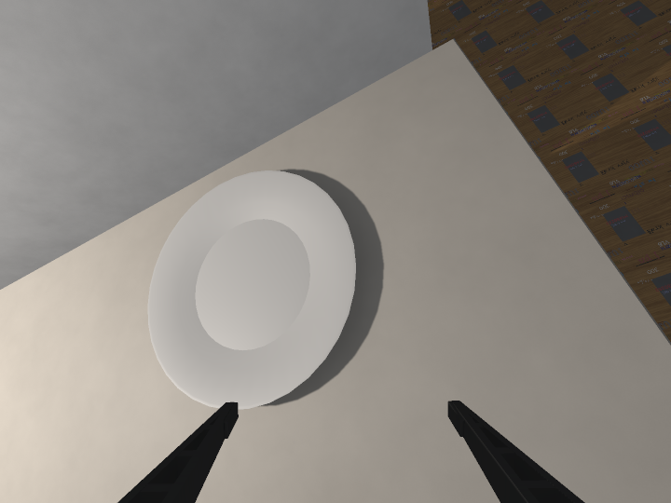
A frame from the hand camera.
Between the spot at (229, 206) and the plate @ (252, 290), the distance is 10.7 cm.
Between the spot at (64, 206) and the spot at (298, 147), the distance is 43.2 cm.
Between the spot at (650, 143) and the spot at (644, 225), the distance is 27.6 cm.
